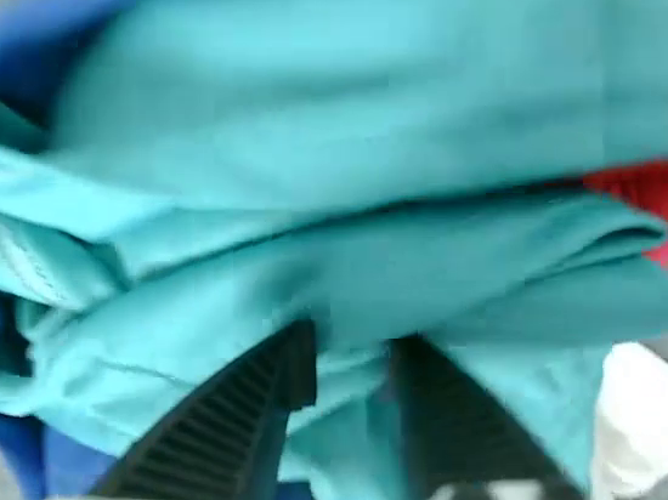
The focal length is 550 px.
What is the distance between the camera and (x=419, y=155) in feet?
0.408

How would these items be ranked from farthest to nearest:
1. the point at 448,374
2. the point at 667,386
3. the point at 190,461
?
1. the point at 667,386
2. the point at 448,374
3. the point at 190,461

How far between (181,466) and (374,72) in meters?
0.090

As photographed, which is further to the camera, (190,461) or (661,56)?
(661,56)

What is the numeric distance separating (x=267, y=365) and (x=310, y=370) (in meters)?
0.011

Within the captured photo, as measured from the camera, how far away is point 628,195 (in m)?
0.150

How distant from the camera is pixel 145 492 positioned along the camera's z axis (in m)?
0.080

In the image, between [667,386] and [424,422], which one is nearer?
[424,422]

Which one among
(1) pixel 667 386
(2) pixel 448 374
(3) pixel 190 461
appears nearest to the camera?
(3) pixel 190 461

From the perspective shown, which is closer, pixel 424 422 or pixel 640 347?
pixel 424 422

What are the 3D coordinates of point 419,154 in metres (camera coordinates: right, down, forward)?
(0.020, -0.022, 0.124)

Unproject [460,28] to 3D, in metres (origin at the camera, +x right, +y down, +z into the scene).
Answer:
(0.029, -0.051, 0.126)

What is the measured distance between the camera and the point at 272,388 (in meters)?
0.107

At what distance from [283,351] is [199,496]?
1.60 inches

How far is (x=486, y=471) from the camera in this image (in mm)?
83

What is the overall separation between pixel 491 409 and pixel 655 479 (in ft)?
0.433

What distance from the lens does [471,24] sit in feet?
0.413

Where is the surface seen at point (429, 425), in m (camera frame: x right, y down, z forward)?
(0.016, 0.030, 0.095)

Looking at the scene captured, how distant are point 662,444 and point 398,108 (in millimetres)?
152

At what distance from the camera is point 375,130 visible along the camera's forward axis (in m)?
0.123

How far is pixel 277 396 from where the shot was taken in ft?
0.355

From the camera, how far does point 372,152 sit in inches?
4.89
